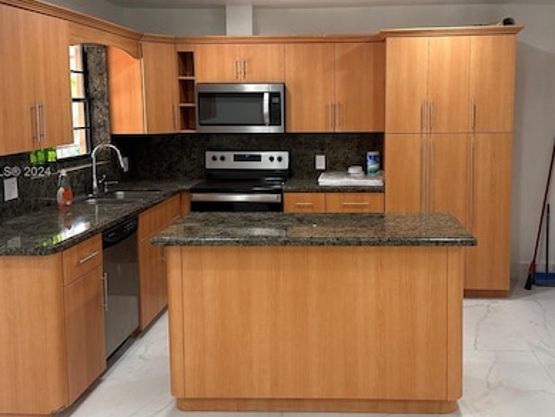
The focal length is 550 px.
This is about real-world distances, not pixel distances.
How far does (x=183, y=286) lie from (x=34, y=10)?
67.5 inches

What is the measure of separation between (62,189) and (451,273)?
8.37 ft

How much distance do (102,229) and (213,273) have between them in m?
0.79

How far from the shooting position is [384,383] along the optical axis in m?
2.78

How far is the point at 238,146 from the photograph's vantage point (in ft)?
16.9

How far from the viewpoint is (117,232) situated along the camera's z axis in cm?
342

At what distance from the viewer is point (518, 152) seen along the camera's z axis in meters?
4.78

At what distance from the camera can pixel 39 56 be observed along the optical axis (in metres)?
3.11

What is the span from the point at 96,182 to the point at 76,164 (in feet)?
0.85

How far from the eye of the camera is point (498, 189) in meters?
4.29

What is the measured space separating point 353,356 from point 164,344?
155 cm

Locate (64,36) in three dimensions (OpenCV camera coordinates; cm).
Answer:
(-127, -103, 336)

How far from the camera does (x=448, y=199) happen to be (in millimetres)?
4356

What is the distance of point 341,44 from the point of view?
462 cm

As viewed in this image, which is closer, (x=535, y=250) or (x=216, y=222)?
(x=216, y=222)

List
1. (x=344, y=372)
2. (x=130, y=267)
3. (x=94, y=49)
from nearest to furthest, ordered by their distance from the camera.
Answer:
(x=344, y=372) < (x=130, y=267) < (x=94, y=49)

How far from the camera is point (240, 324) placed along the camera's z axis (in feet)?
9.27

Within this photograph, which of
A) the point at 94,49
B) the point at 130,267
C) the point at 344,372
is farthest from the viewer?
the point at 94,49

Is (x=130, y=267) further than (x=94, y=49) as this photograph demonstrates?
No

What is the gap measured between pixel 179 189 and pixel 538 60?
10.8 ft

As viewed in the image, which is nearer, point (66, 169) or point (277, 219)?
point (277, 219)

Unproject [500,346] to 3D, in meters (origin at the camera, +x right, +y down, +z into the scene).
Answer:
(1.47, 0.91, 3.59)

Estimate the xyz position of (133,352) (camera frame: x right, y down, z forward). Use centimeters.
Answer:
(-92, 92, 373)
